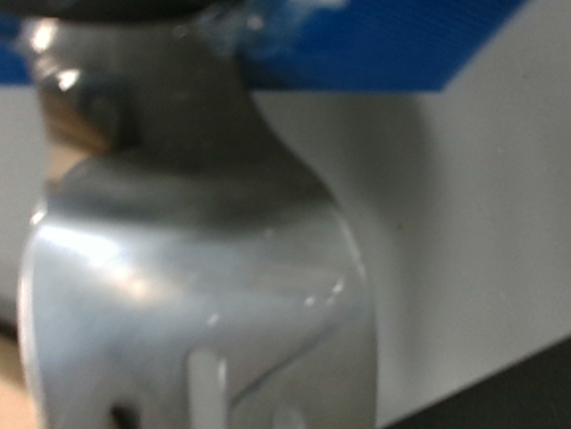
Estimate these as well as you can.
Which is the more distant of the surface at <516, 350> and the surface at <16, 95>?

the surface at <516, 350>

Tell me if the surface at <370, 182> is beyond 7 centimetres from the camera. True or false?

true

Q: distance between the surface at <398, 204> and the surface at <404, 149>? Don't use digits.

one centimetre

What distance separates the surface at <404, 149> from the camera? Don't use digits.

ten centimetres

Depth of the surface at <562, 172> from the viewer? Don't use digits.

eleven centimetres

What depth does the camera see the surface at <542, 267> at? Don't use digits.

twelve centimetres

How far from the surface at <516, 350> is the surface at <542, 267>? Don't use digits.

two centimetres

